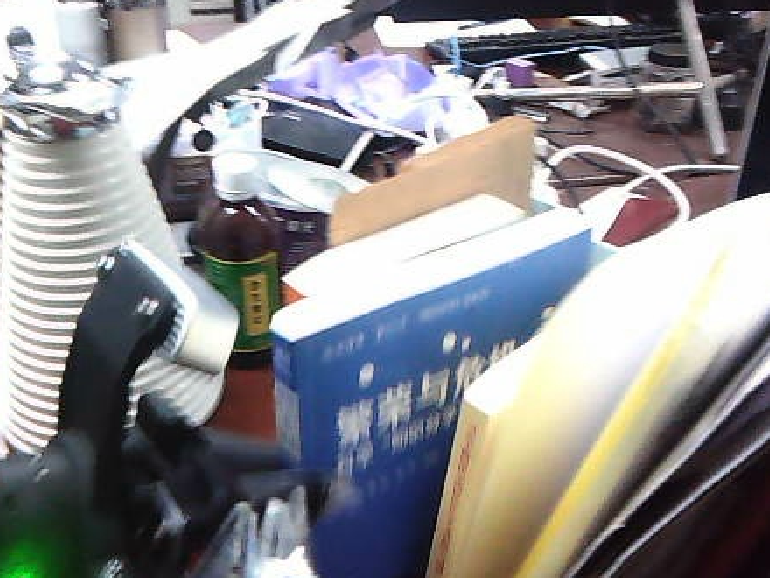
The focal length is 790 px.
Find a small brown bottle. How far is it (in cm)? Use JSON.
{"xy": [237, 230], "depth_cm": 59.6}
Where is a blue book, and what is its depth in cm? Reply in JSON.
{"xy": [377, 358], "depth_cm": 33.9}
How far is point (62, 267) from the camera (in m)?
0.517
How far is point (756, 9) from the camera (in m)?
1.039
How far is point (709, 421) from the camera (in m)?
0.194
